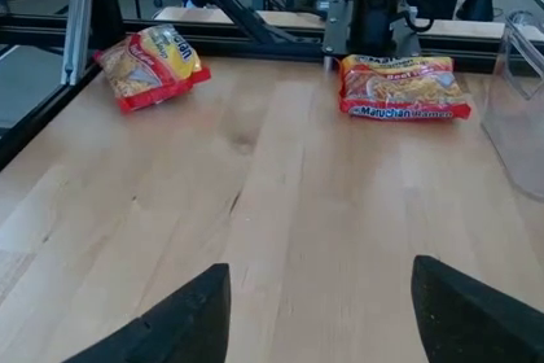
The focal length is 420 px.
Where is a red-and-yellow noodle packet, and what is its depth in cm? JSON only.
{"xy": [403, 90], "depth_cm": 44.6}
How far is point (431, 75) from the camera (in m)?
0.456
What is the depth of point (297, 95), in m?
0.497
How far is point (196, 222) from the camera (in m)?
0.342
